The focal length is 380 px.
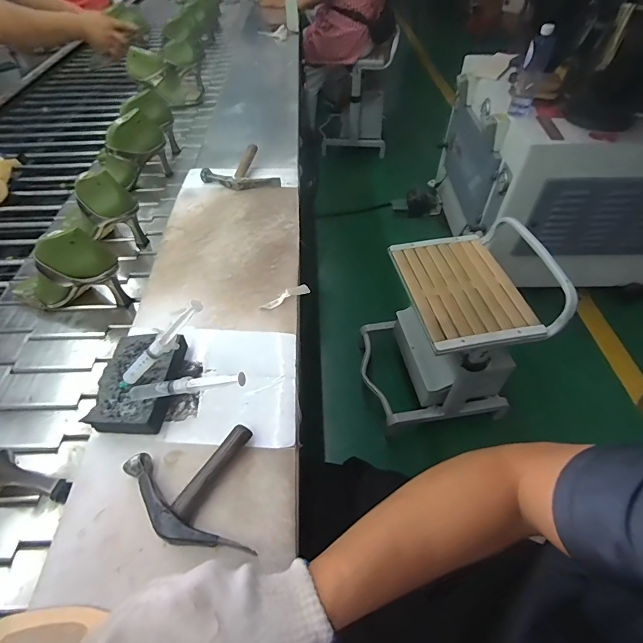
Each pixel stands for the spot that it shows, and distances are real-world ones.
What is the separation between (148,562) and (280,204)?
0.634m

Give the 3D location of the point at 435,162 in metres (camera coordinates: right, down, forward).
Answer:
(0.687, -0.959, 2.278)

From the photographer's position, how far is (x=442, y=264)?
1054mm

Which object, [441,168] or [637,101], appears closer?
[637,101]

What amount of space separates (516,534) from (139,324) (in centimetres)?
54.8

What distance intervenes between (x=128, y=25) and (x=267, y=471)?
149.6 centimetres

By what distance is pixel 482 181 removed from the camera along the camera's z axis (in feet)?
4.834

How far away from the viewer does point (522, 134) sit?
46.42 inches

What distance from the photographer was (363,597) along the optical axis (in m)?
0.290

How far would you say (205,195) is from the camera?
31.48 inches

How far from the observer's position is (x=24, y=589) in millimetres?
416

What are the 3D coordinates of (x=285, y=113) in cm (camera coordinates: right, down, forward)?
(-9.8, -56.9, 103.6)

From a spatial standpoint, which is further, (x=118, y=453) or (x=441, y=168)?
(x=441, y=168)

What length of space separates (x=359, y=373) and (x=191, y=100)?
110.3cm

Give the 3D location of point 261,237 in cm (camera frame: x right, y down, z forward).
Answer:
(-11.2, -15.7, 71.1)

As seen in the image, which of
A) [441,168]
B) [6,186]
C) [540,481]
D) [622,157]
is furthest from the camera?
[441,168]

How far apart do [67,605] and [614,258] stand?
194.3 cm

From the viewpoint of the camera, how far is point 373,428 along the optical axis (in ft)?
4.035

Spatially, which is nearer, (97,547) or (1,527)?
(97,547)

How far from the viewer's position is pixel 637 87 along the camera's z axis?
0.963 metres

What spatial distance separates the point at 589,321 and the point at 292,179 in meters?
1.344

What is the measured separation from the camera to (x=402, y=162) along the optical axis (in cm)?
238.1

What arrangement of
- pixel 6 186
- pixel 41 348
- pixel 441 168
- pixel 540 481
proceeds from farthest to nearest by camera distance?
pixel 441 168, pixel 6 186, pixel 41 348, pixel 540 481
